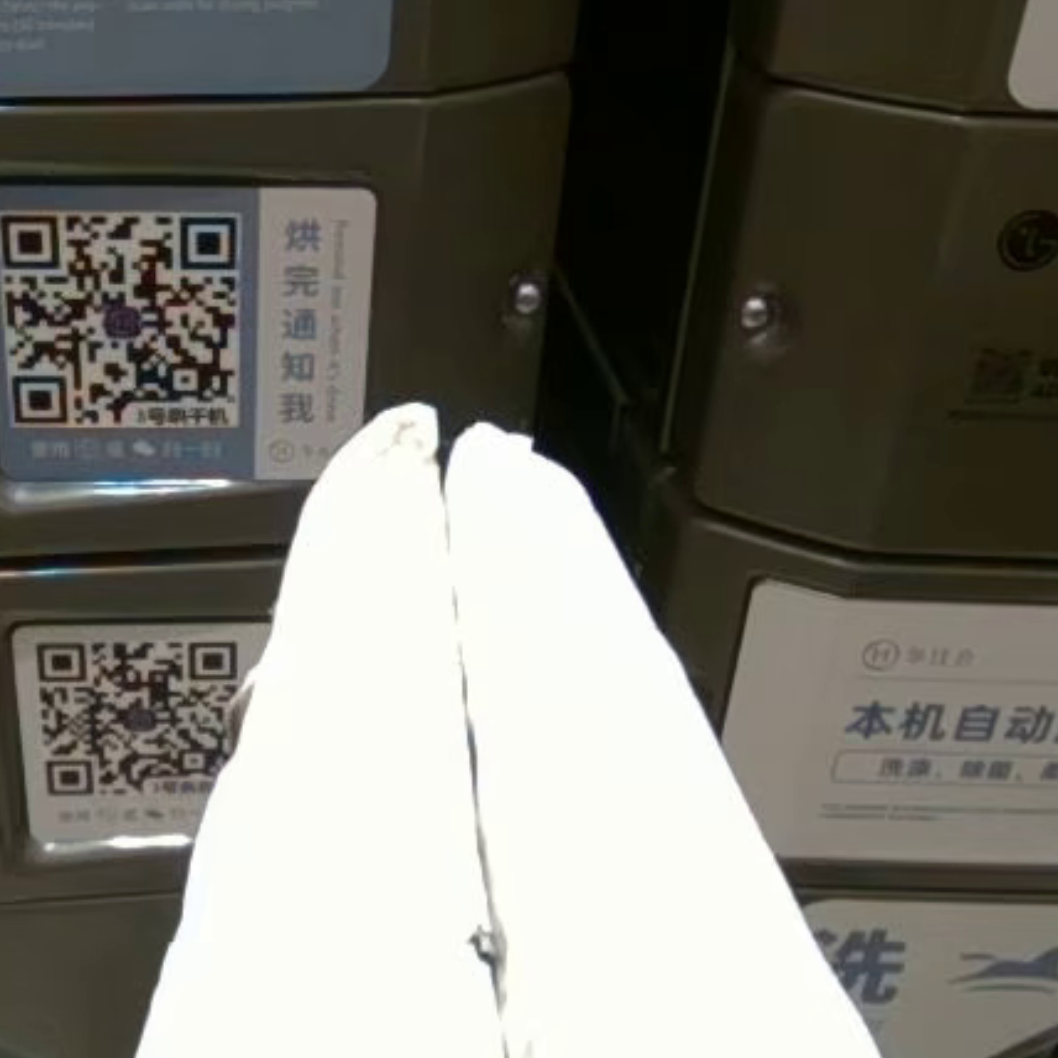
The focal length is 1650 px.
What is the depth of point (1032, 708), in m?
0.51
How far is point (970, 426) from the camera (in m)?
0.46
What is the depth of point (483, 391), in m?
0.47
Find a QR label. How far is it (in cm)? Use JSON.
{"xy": [132, 681], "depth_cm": 49.6}
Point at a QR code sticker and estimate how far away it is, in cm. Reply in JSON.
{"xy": [110, 278], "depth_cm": 42.3}
